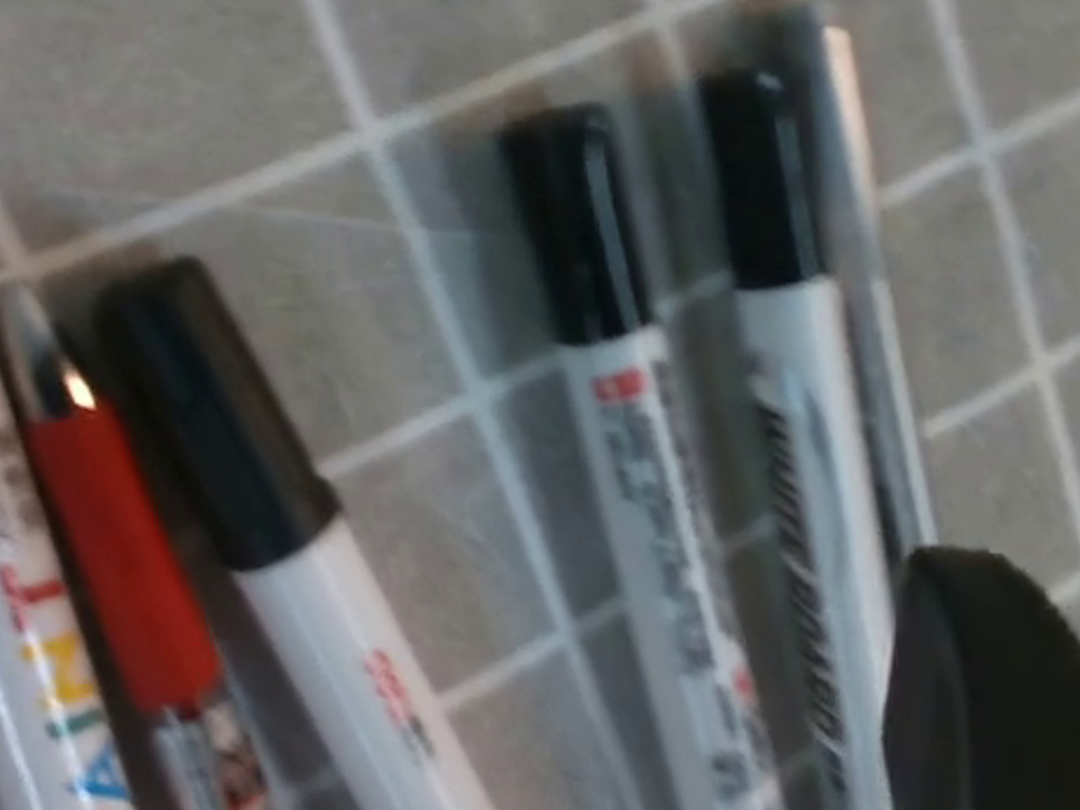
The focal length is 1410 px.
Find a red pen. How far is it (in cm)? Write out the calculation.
Pixel: (155, 626)
Edges: (103, 627), (187, 588)
Size in the image = sqrt((187 - 103)^2 + (627 - 588)^2) = 93 px
Actual size: about 1.1 cm
Depth = focal length * actual size / size in the image = 1410 * 1.1 / 93 = 16.7 cm
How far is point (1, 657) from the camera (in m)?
0.162
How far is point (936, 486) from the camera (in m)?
0.230
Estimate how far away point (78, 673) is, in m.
0.166
